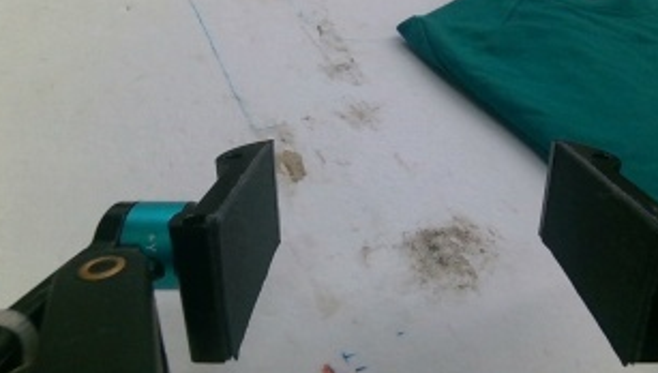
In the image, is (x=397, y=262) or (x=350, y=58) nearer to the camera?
(x=397, y=262)

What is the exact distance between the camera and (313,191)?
166 mm

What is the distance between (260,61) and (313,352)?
0.482ft

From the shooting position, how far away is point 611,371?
4.80 inches

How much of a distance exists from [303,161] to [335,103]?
0.131 feet

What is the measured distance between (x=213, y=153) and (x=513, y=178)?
115mm

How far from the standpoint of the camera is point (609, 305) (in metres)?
0.077

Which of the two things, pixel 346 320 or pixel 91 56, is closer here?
pixel 346 320

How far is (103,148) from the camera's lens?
0.587 feet

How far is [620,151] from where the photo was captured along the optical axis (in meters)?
0.175

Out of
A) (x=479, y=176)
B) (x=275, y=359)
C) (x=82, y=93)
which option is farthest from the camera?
(x=82, y=93)

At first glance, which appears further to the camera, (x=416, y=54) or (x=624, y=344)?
(x=416, y=54)

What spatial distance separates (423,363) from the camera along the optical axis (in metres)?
0.124

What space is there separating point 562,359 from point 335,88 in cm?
14.1

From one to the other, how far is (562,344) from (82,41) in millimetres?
240

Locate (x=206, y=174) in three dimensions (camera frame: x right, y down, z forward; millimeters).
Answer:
(-43, -4, 171)

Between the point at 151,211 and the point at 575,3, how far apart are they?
28.4 cm

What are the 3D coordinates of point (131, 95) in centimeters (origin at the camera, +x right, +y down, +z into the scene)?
(-8.2, -3.9, 20.2)

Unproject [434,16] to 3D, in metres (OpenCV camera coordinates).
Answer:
(0.059, -0.095, 0.253)

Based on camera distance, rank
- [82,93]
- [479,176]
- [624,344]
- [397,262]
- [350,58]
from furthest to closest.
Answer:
[350,58] > [82,93] > [479,176] > [397,262] > [624,344]

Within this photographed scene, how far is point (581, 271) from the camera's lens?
8.6cm

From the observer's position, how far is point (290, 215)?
158 mm

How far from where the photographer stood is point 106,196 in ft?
0.534
